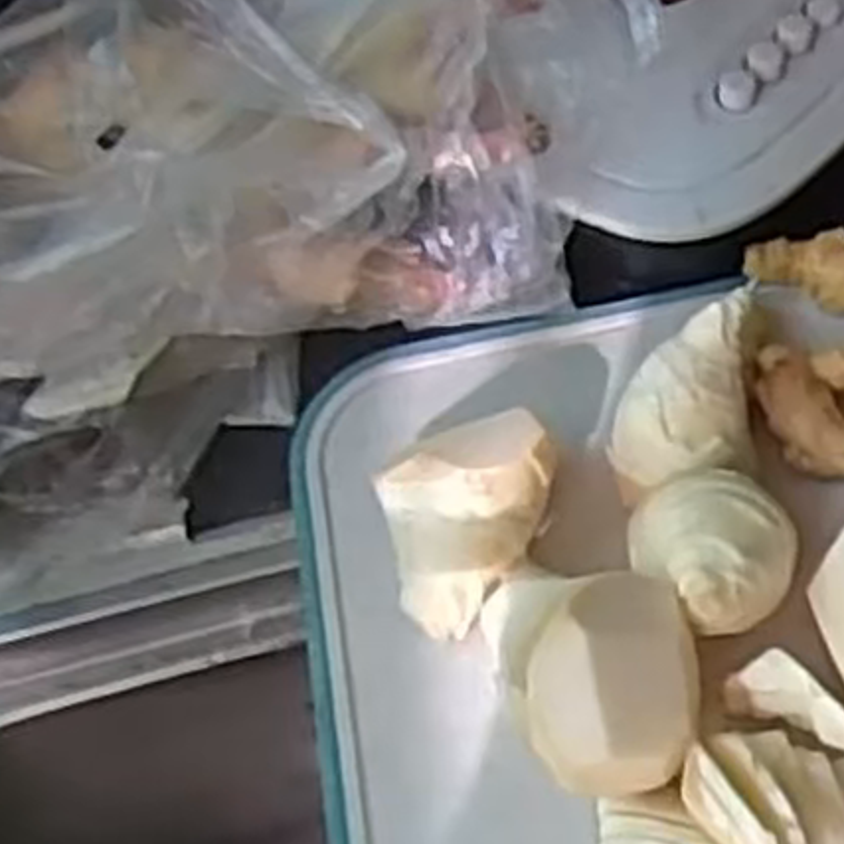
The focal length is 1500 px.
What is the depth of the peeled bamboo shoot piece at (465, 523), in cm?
44.0
